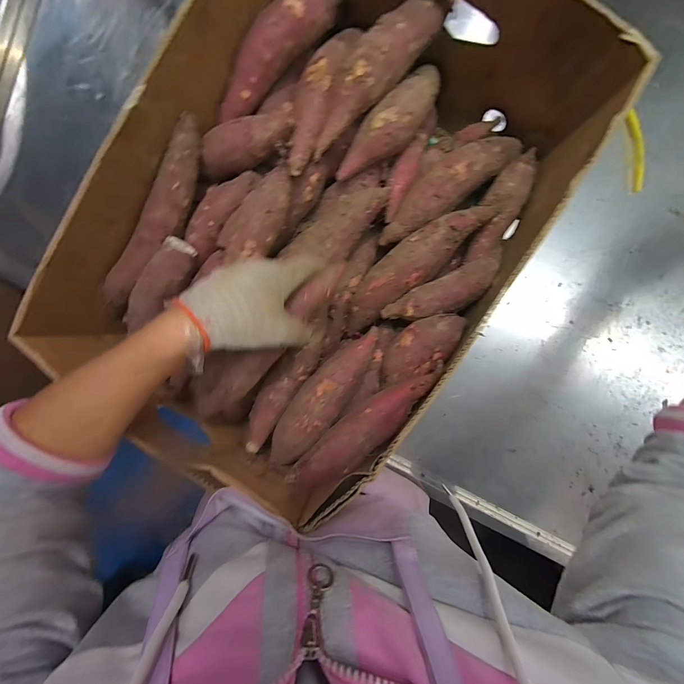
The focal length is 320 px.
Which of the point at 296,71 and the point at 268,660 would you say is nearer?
the point at 268,660

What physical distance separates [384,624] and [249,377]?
228 mm

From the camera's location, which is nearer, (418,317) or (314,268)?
(314,268)

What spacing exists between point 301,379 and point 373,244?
0.20 metres

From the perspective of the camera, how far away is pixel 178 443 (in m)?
0.34

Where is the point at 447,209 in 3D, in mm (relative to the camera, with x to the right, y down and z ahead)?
(126, -159, 385)

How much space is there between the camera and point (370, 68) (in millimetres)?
323

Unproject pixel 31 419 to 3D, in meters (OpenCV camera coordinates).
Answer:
(-0.234, 0.058, 0.241)

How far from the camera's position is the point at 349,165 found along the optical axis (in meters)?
0.37

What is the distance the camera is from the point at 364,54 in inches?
12.59

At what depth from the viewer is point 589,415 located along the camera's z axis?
482mm

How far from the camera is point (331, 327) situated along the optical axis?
0.42 meters

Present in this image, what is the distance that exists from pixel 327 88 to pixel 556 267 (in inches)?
15.20

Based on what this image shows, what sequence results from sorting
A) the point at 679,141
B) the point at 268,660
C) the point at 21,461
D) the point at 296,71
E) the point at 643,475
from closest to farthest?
the point at 268,660, the point at 21,461, the point at 643,475, the point at 296,71, the point at 679,141

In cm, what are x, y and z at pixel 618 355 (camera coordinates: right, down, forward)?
(40.5, 2.0, 47.0)

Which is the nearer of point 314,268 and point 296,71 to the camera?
point 314,268

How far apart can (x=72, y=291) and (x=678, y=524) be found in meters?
0.58

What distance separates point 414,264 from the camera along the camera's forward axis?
36.0cm

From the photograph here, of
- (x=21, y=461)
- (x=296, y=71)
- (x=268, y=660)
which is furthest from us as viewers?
(x=296, y=71)

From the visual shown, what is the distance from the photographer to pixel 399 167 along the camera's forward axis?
384 mm

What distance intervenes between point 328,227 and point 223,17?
0.21 meters

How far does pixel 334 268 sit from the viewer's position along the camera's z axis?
328 mm

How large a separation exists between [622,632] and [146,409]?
1.414 ft
